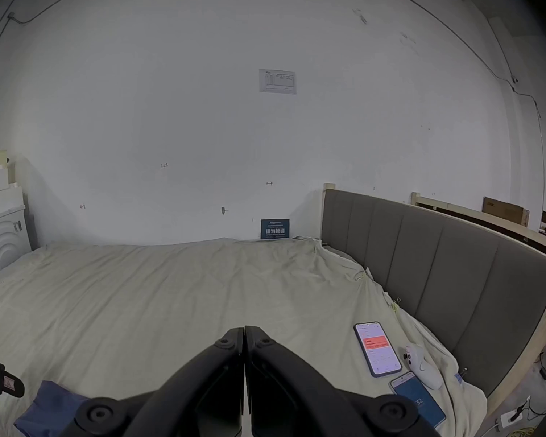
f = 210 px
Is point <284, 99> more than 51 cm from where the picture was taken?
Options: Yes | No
Yes
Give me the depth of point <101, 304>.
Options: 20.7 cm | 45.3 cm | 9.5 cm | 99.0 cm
45.3 cm
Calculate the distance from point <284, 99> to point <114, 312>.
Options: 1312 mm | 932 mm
1312 mm
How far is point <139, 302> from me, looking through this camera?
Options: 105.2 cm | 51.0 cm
51.0 cm
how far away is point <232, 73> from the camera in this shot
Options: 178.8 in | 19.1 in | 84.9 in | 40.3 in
40.3 in
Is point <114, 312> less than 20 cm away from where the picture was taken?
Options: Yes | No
No
